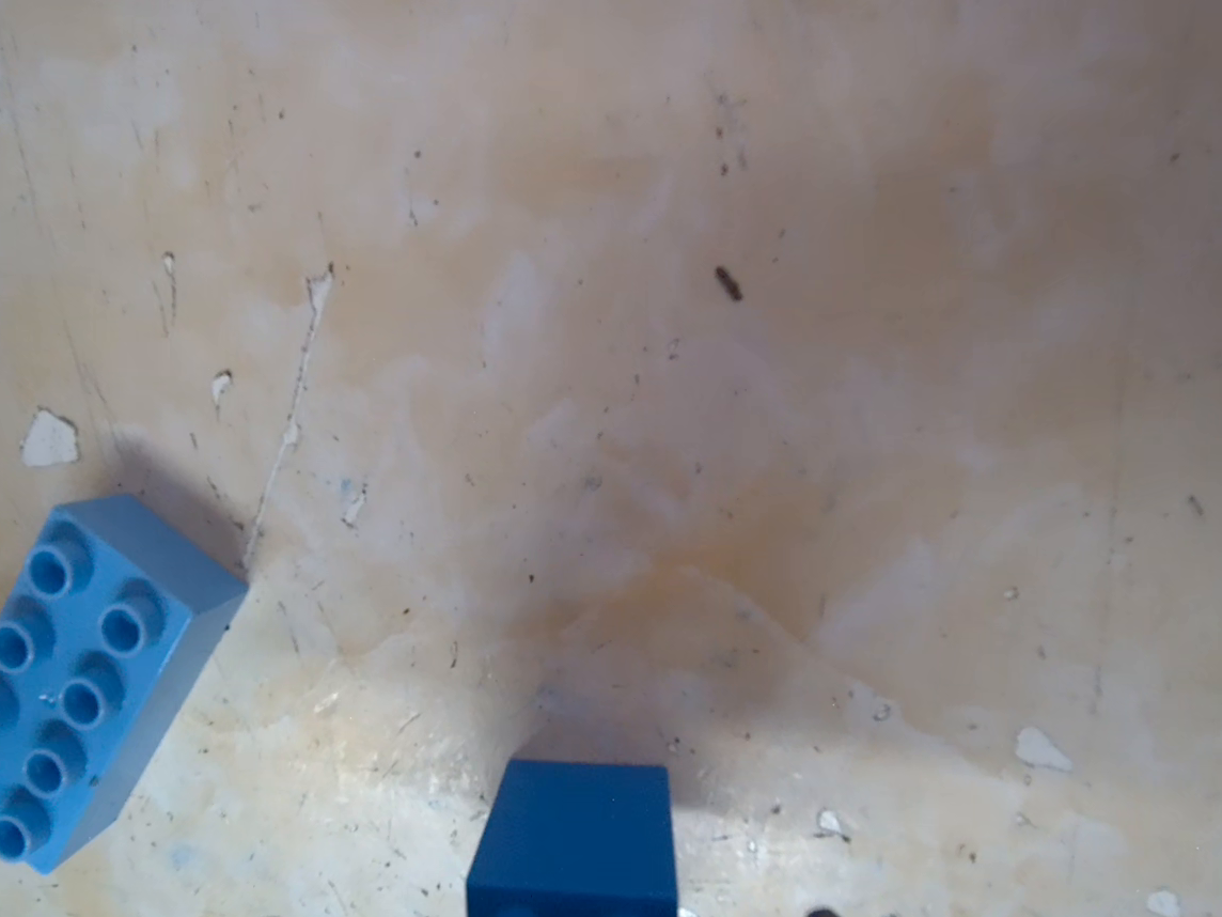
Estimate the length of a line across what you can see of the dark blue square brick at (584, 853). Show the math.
Real size ≈ 3.1 cm
Edge pixels: (477, 852), (675, 855)
Size in pixels = √((675 − 477)² + (855 − 852)²) = 198 px
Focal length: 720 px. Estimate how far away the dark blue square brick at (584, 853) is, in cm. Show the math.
Depth = focal length × real size ÷ size in pixels = 720 × 3.1 ÷ 198 = 11.3 cm
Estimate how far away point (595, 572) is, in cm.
13.6
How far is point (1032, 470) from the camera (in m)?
0.123
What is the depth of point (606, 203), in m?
0.126
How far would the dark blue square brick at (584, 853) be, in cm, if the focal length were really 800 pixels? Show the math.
Depth = focal length × real size ÷ size in pixels = 800 × 3.1 ÷ 198 = 12.5 cm
